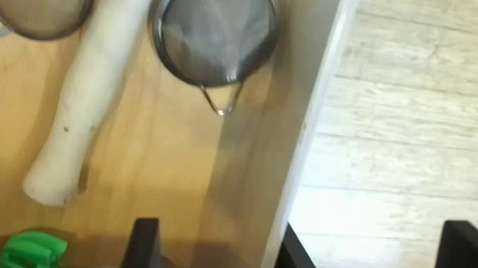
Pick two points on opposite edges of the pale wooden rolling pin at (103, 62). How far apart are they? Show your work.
Actual span ≈ 3.6 cm
Edge pixels: (77, 52), (124, 71)
Span in the image = √((124 - 77)² + (71 - 52)²) = 51 px
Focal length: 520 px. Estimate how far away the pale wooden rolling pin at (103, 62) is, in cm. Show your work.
Distance from the camera = focal length · actual span / span in the image = 520 · 3.6 / 51 = 36.7 cm
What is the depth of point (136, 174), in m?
0.464
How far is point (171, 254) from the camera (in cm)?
50.9
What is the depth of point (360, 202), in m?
1.304
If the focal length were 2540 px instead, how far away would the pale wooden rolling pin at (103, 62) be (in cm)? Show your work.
Distance from the camera = focal length · actual span / span in the image = 2540 · 3.6 / 51 = 179.3 cm
